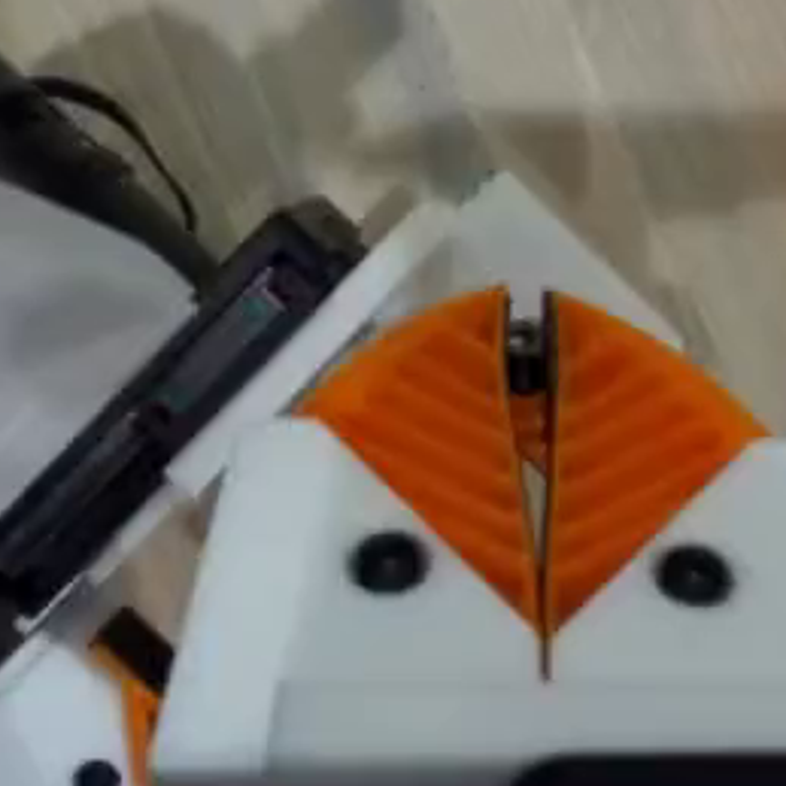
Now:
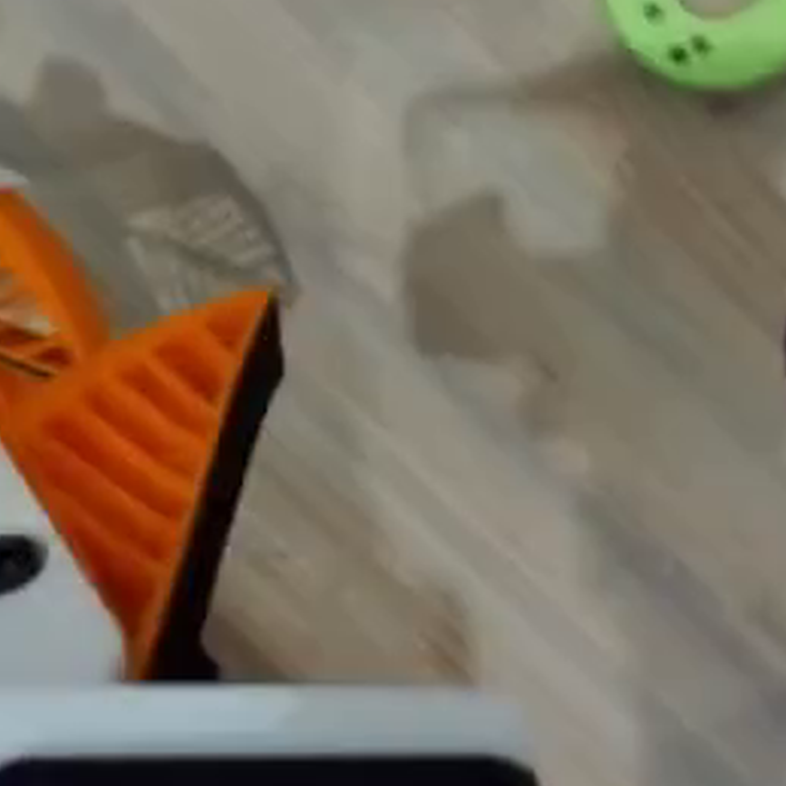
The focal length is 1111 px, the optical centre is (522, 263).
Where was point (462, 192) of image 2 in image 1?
hidden
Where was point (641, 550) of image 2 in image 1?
out of view
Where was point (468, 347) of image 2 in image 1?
hidden
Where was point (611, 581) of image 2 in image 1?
out of view
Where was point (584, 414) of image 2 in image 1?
out of view
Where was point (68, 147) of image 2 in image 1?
hidden
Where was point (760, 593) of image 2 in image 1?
out of view
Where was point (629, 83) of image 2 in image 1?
out of view
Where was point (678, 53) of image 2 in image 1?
out of view
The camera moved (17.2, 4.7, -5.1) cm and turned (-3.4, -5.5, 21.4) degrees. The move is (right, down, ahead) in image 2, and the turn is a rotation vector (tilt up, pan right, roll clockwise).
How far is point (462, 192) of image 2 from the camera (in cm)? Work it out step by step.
Match in image 1: hidden, so can't triangulate
Depth by eye: about 45.2 cm
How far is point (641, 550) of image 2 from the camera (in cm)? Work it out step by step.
Match in image 1: out of view, so can't triangulate
Depth by eye: about 47.4 cm
